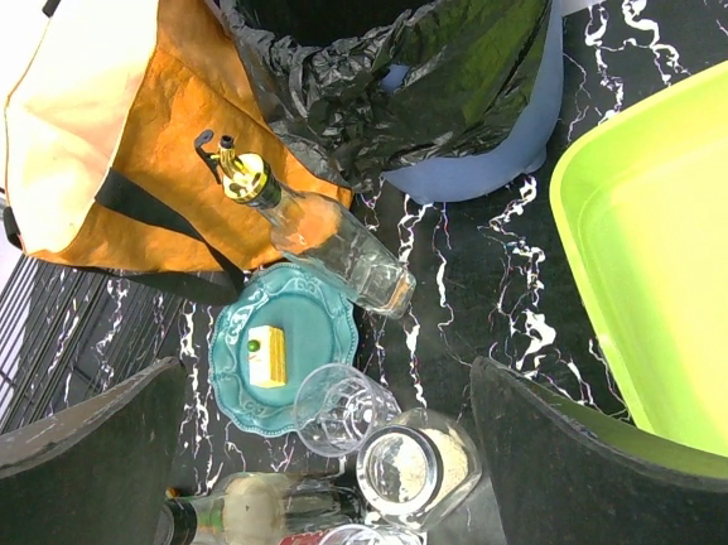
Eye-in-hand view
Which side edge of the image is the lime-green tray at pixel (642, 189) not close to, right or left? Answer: left
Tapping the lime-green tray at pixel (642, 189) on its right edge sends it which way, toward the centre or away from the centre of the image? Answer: toward the centre
